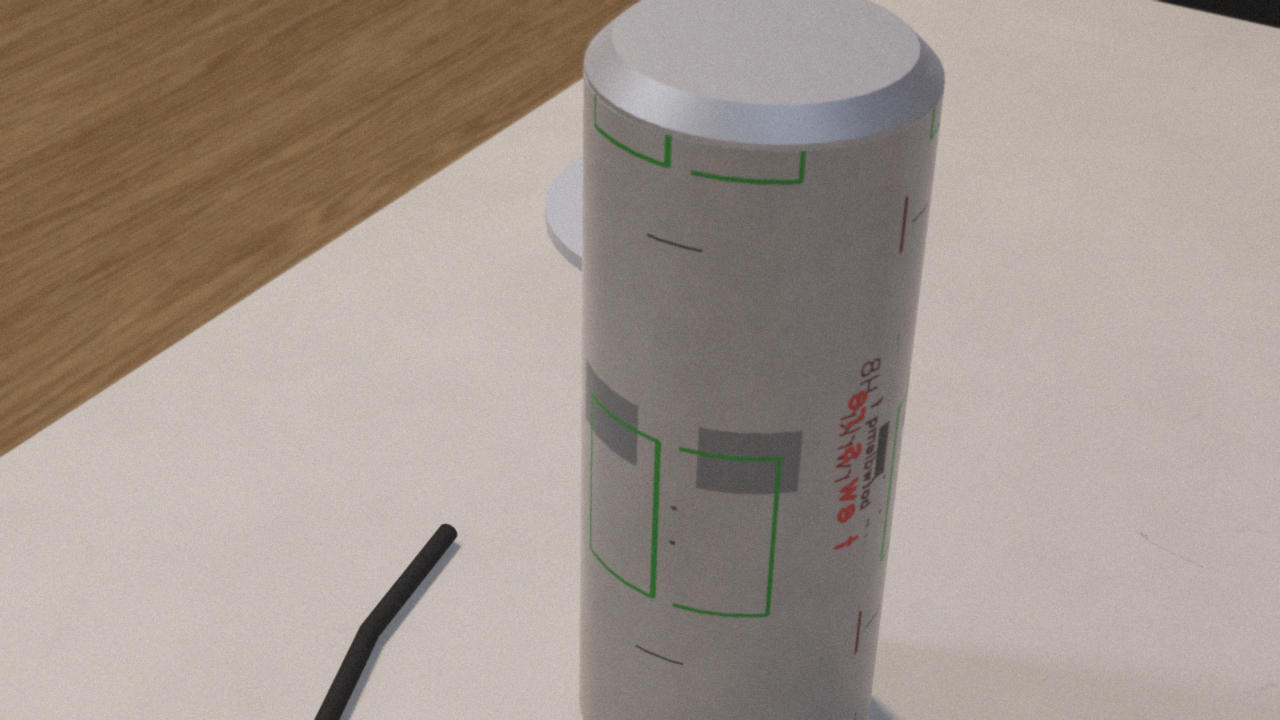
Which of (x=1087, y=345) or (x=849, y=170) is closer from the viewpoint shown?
(x=849, y=170)

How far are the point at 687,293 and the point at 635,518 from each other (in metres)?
0.045

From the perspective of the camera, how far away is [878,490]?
0.302 metres

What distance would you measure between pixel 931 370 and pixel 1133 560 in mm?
77

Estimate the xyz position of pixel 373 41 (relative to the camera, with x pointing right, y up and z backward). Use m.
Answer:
(-0.321, 0.384, -2.286)

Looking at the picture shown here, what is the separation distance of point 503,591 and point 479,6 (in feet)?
6.801

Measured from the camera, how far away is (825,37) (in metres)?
0.277

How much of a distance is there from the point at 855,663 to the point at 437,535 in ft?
0.335

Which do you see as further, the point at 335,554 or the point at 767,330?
the point at 335,554

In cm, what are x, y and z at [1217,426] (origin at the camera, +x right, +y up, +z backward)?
(13.2, -1.5, -43.2)

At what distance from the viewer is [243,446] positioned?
1.367 feet

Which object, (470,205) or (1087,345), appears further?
(470,205)

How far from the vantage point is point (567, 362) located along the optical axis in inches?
17.64

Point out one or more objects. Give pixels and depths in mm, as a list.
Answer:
- can (746, 350): 275 mm

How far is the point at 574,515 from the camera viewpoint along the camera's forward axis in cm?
39.9

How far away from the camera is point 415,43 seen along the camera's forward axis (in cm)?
228.4

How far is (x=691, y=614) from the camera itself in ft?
0.997

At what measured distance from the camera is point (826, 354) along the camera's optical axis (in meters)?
0.277
